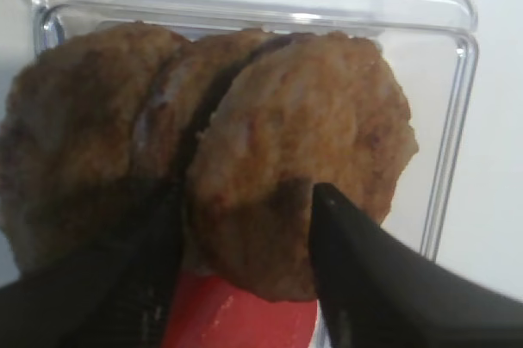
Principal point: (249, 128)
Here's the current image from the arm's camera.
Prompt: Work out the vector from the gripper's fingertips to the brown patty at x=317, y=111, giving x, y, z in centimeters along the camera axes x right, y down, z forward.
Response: (1.9, -3.0, -0.7)

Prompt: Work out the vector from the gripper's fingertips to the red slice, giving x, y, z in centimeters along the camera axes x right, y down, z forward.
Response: (-1.3, 4.5, 3.6)

